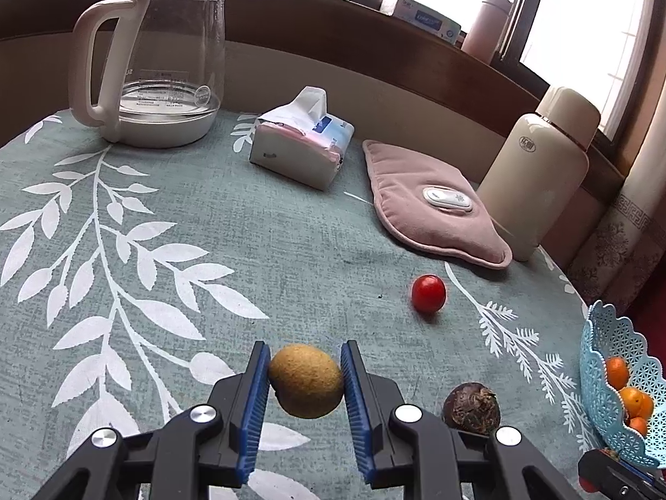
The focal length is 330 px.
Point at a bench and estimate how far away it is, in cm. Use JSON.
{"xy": [38, 342], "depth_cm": 13.4}
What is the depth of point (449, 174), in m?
0.388
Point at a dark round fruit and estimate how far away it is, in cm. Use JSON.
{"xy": [471, 407], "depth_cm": 16.9}
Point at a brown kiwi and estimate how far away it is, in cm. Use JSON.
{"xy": [306, 380], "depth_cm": 10.8}
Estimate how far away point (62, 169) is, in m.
0.234
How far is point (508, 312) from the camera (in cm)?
28.6
